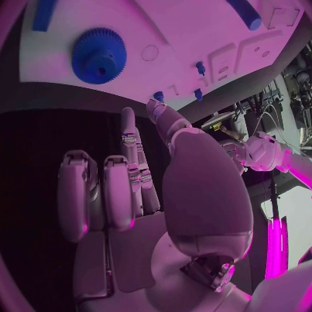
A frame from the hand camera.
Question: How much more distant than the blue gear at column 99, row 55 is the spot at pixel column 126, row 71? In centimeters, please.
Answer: The distance from the camera to the spot at pixel column 126, row 71 minus the distance to the blue gear at column 99, row 55 comes out to 5.6 cm.

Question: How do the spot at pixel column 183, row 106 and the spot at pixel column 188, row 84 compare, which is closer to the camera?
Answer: Checking the spot at pixel column 183, row 106 against the spot at pixel column 188, row 84, the one with less depth is the spot at pixel column 188, row 84.

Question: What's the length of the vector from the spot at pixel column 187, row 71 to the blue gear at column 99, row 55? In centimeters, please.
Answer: The vector from the spot at pixel column 187, row 71 to the blue gear at column 99, row 55 has a length of 15.8 cm.

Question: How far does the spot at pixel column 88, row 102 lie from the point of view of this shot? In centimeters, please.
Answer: The distance from the camera to the spot at pixel column 88, row 102 is 15.6 cm.

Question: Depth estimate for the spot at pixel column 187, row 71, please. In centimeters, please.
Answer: The spot at pixel column 187, row 71 appears at a camera distance of 16.8 cm.

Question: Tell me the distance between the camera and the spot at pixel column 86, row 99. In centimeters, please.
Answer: The camera depth at the spot at pixel column 86, row 99 is 14.7 cm.

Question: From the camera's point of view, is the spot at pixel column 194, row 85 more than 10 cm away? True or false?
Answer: True.

